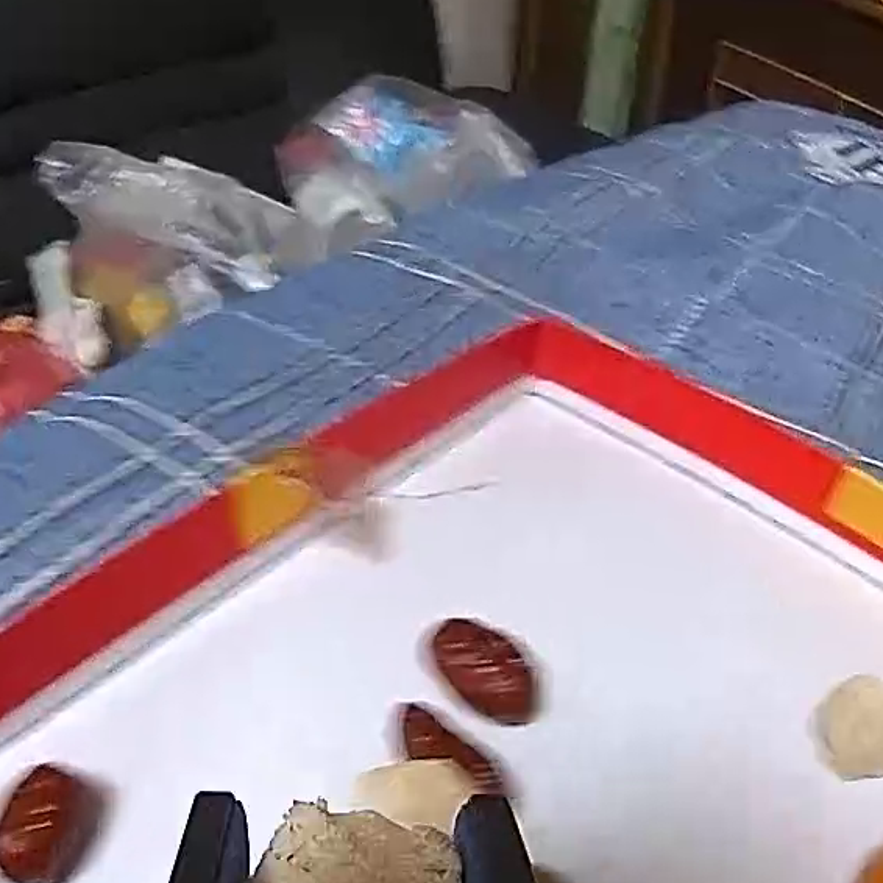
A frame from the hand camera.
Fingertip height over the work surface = 5.6 cm
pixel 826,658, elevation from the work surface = 0.0 cm
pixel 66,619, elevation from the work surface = 1.8 cm
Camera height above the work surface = 17.4 cm
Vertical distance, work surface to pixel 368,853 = 7.3 cm
